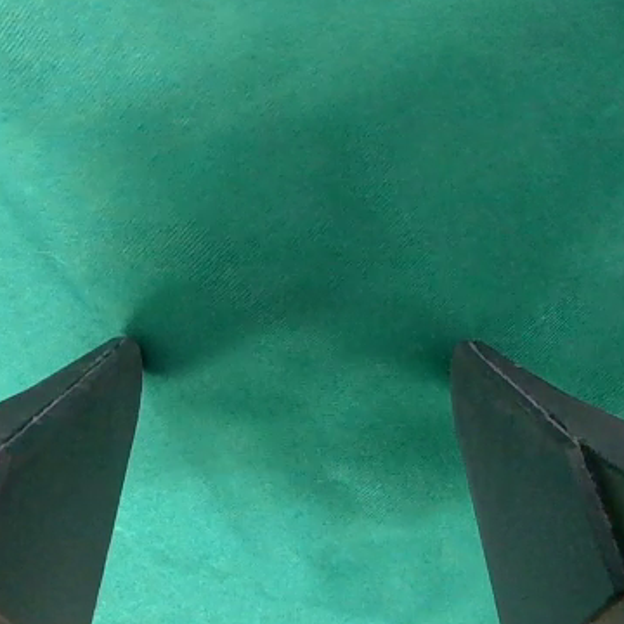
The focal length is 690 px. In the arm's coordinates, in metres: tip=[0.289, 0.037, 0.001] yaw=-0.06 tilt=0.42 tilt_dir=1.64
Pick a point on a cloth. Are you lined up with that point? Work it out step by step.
Cloth: pixel (305, 118)
Where the gripper would land: (282, 345)
Error right in the picture ≈ 0.005 m
Error up in the picture ≈ 0.050 m
Picture right, in the arm's axes = (cos(yaw), sin(yaw)) = (cos(-0.06), sin(-0.06)) = (0.998, -0.060)
Picture up, in the arm's axes = (-sin(yaw), cos(yaw)) = (0.060, 0.998)
Move = error right × picture right + error up × picture up = 0.005 × (0.998, -0.060) + 0.050 × (0.060, 0.998) = (0.008, 0.050) m
New position = tip + move = (0.289, 0.037) + (0.008, 0.050) = (0.297, 0.087) m
Length of the move = √(0.008² + 0.050²) = 0.051 m
Lined up (within 0.02 m)? 0.051 ≥ 0.02, so no
